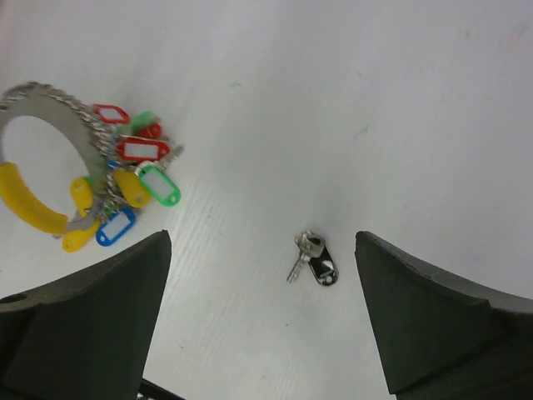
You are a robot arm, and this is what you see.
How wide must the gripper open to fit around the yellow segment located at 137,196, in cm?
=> Roughly 2.0 cm.
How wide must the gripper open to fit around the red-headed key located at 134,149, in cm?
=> Roughly 2.2 cm.
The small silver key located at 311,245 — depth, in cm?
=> Roughly 31.2 cm.
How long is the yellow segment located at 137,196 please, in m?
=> Roughly 0.041 m.
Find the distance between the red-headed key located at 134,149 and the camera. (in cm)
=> Roughly 30.5 cm.
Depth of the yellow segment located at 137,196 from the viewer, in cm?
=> Roughly 31.8 cm.
